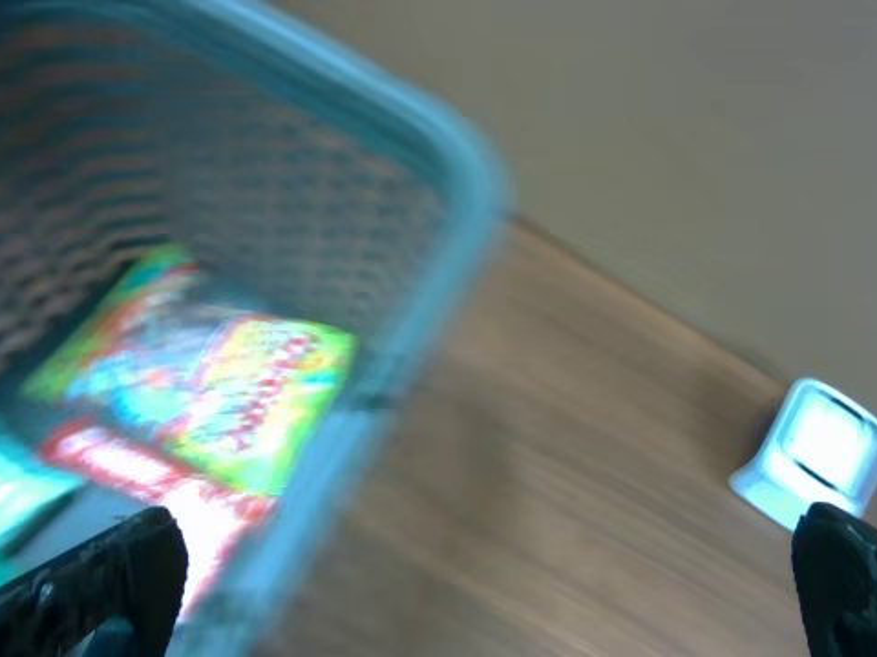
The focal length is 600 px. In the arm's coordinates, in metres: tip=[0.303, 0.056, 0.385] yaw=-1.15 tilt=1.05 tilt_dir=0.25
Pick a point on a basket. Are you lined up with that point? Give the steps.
Basket: at (132, 125)
Spot straight below the gripper: below the image
Gap right in the image ≈ -0.185 m
Gap up in the image ≈ 0.297 m
Image right, in the arm's axes = (cos(yaw), sin(yaw)) = (cos(-1.15), sin(-1.15)) = (0.408, -0.913)
Image up, in the arm's axes = (-sin(yaw), cos(yaw)) = (0.913, 0.408)
Move = gap right × image right + gap up × image up = -0.185 × (0.408, -0.913) + 0.297 × (0.913, 0.408) = (0.196, 0.290) m
Target = tip + move = (0.303, 0.056) + (0.196, 0.290) = (0.499, 0.346) m
Length of the move = √(0.196² + 0.290²) = 0.350 m
Lined up (within 0.02 m)? 0.350 ≥ 0.02, so no
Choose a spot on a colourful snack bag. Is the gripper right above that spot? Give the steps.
Colourful snack bag: at (212, 376)
Spot straight below the gripper: below the image
Gap right in the image ≈ -0.116 m
Gap up in the image ≈ 0.182 m
Image right, in the arm's axes = (cos(yaw), sin(yaw)) = (cos(-1.15), sin(-1.15)) = (0.408, -0.913)
Image up, in the arm's axes = (-sin(yaw), cos(yaw)) = (0.913, 0.408)
Move = gap right × image right + gap up × image up = -0.116 × (0.408, -0.913) + 0.182 × (0.913, 0.408) = (0.119, 0.180) m
Target = tip + move = (0.303, 0.056) + (0.119, 0.180) = (0.422, 0.236) m
Length of the move = √(0.119² + 0.180²) = 0.216 m
Lined up (within 0.02 m)? 0.216 ≥ 0.02, so no
